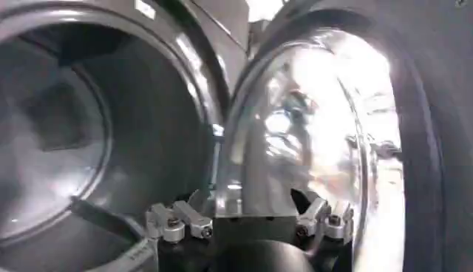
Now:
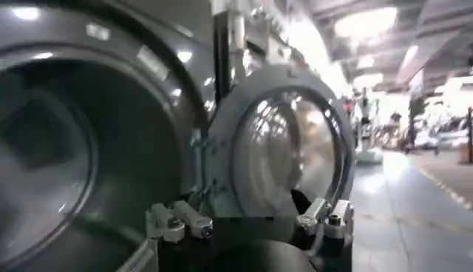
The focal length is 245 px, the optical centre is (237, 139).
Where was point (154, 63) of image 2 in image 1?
[190, 52]
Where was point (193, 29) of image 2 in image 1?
[229, 29]
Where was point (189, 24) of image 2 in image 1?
[227, 22]
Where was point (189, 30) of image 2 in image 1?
[226, 28]
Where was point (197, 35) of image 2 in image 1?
[233, 36]
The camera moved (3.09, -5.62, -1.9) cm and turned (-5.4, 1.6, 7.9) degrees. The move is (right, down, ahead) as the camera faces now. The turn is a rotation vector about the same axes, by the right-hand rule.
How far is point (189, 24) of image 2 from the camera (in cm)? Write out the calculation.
Match in image 1: (227, 22)
Lens distortion: small
With the camera's turn undone = (227, 22) rotated by (5.4, -1.6, -7.9) degrees = (201, -5)
Parallax in y = -5 - 24 = -29 px
Pixels from centre = -5 - 139 = -144 px
Depth = (focal length * move down - pixels from centre * move ahead) / parallax = (245 * (-5.62) - (-144) * (-1.9)) / (-29) = (-1376.9 - 273.6) / (-29) = -1650.5 / (-29) = 56.9 cm
